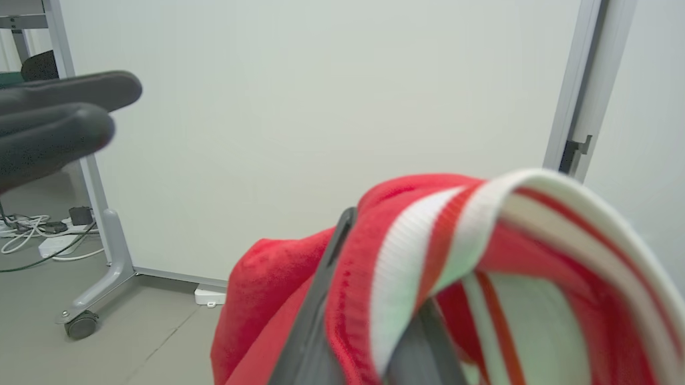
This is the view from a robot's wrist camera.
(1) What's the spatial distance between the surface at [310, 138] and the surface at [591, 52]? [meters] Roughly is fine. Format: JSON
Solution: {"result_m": 0.50}
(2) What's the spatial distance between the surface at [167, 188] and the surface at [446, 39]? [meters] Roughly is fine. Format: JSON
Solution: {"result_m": 0.67}
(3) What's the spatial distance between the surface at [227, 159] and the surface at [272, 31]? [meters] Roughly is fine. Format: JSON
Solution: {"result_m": 0.27}
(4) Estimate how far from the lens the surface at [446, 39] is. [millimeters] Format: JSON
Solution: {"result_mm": 526}
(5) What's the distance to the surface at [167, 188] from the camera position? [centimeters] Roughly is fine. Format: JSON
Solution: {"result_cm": 78}
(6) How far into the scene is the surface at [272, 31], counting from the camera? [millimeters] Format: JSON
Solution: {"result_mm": 591}
